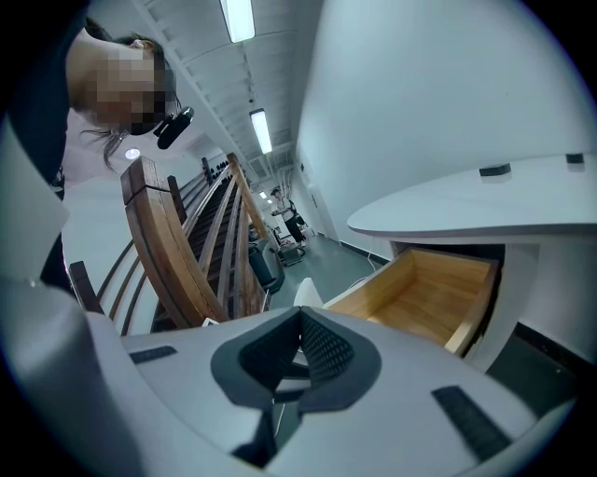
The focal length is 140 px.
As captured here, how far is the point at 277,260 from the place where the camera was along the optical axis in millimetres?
2186

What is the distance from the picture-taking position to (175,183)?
2226mm

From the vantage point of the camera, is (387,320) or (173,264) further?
(173,264)

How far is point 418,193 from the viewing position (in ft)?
1.042

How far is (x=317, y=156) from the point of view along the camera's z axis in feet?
6.263

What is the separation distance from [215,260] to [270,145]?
2210 mm

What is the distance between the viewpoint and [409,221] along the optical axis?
167mm

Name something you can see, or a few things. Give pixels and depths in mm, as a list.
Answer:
- drawer [420, 299]: 271 mm

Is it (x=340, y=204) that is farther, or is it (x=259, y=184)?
(x=259, y=184)

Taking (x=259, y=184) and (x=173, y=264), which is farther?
(x=259, y=184)

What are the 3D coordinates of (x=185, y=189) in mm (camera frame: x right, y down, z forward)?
(-2648, -1130, 2602)

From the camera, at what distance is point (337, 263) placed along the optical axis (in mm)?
2046

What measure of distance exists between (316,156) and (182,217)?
2.706m

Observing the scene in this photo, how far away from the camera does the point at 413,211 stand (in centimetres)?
19.4

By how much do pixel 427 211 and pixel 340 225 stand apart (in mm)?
2161

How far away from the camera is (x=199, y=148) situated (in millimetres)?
4070

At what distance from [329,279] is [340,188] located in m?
1.169

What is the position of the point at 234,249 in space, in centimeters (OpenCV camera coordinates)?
(-69.6, 11.0, 140.1)
